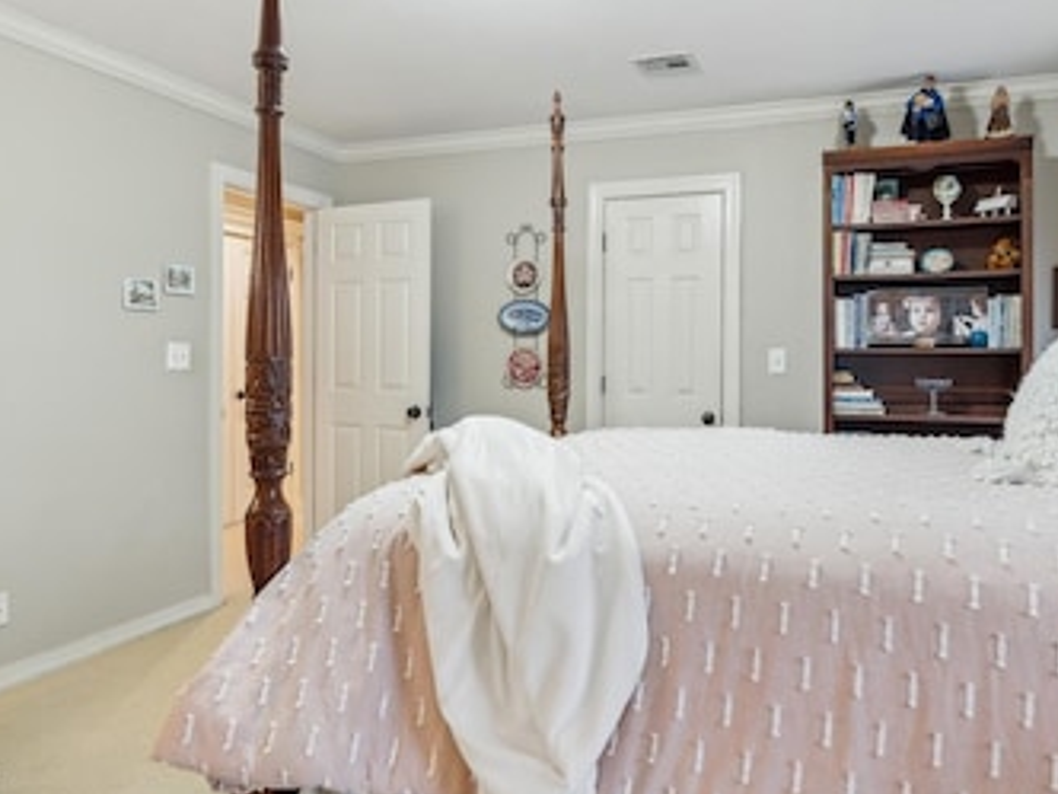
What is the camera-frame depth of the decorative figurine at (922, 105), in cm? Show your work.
Opposite edges: (926, 76), (925, 142)
Physical size parallel to the image plane ≈ 29.1 cm
Size in the image = √((926 - 925)² + (142 - 76)²) = 66 px
Focal length ≈ 820 px
Distance = focal length · physical size / size in the image = 820 · 29.1 / 66 = 361.5 cm
